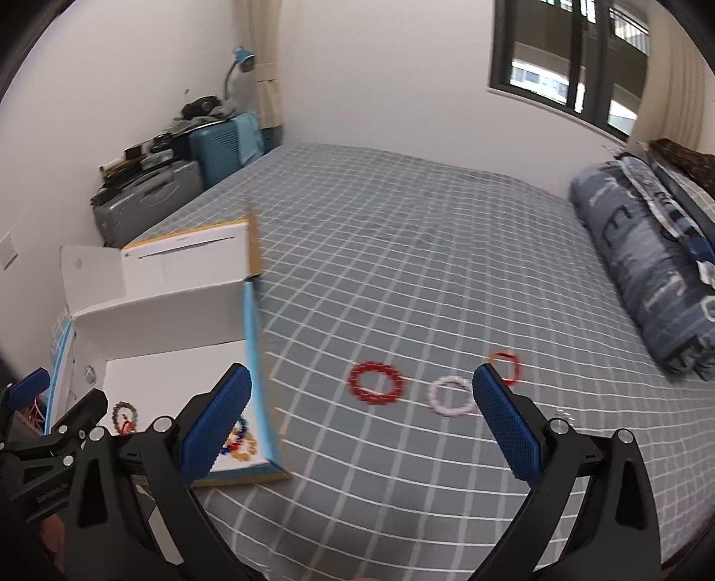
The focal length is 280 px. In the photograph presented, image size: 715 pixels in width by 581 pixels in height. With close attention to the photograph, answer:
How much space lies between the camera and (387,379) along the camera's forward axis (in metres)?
0.38

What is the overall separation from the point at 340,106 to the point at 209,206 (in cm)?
74.0

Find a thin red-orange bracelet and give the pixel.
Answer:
(507, 364)

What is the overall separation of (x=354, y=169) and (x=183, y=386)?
95.0cm

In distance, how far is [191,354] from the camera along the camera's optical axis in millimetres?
369

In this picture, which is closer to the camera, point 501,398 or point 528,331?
point 501,398

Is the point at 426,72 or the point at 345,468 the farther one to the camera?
the point at 426,72

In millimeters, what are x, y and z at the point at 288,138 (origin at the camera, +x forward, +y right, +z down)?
(1235, -395, -792)

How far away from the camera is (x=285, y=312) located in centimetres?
46.0

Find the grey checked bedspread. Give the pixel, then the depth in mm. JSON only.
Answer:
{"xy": [402, 250], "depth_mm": 649}

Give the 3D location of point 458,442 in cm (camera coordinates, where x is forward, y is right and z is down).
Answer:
(30.4, 12.1, 19.6)

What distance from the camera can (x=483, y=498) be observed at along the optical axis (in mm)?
241

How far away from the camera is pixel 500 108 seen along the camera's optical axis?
2.754ft

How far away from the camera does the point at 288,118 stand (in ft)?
3.80

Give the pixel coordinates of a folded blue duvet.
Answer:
(648, 268)

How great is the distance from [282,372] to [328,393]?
75mm

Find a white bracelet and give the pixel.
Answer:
(452,396)

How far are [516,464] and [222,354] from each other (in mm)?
415

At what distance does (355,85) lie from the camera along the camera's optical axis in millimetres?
970

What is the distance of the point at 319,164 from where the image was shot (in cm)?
103.8

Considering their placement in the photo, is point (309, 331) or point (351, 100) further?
point (351, 100)

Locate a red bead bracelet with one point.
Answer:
(376, 383)
